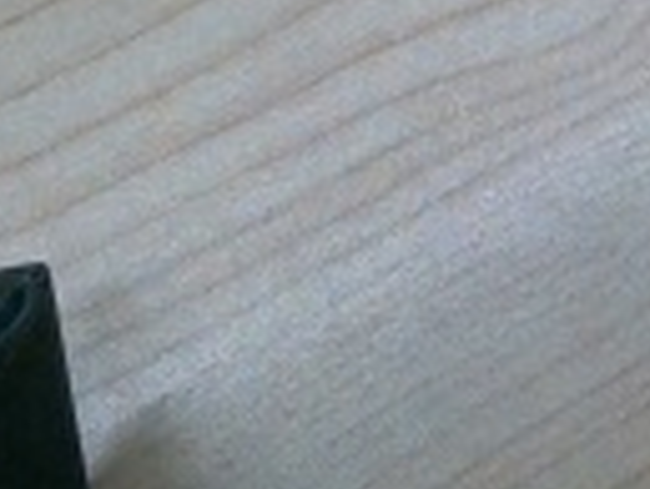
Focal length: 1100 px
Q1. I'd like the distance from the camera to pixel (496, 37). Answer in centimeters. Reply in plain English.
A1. Seen from the camera, pixel (496, 37) lies at a depth of 11.6 centimeters.

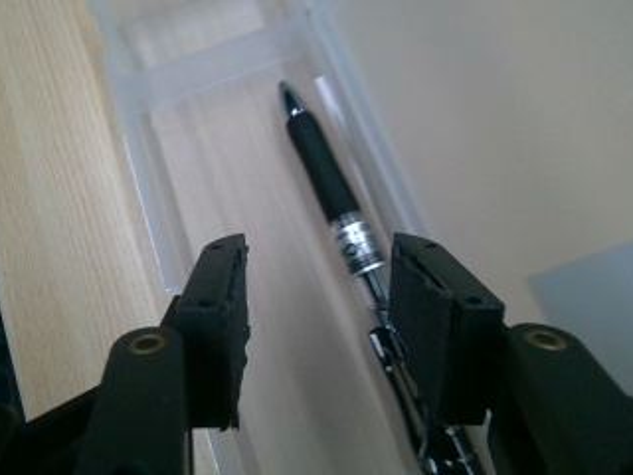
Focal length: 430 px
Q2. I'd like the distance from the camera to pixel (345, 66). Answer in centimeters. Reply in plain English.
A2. Seen from the camera, pixel (345, 66) lies at a depth of 16.1 centimeters.

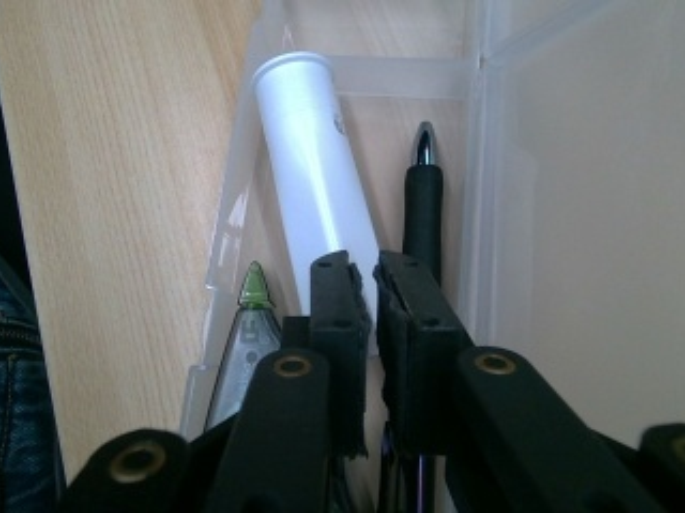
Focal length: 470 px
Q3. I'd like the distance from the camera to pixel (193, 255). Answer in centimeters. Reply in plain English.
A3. Seen from the camera, pixel (193, 255) lies at a depth of 15.1 centimeters.

